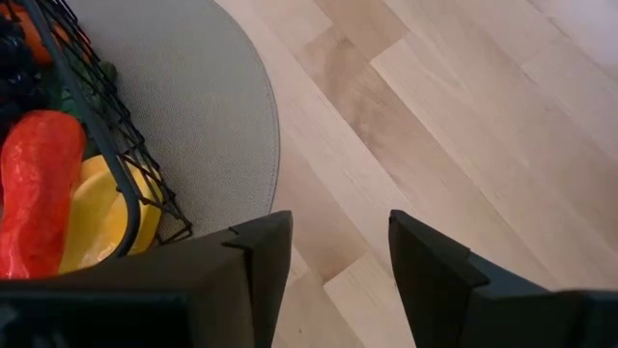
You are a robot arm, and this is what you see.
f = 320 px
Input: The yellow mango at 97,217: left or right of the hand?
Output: I'd say left.
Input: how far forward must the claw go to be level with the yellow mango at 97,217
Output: 7.8 centimetres forward.
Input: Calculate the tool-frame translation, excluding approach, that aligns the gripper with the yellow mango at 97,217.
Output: It's 14.5 centimetres left and 3.9 centimetres down.
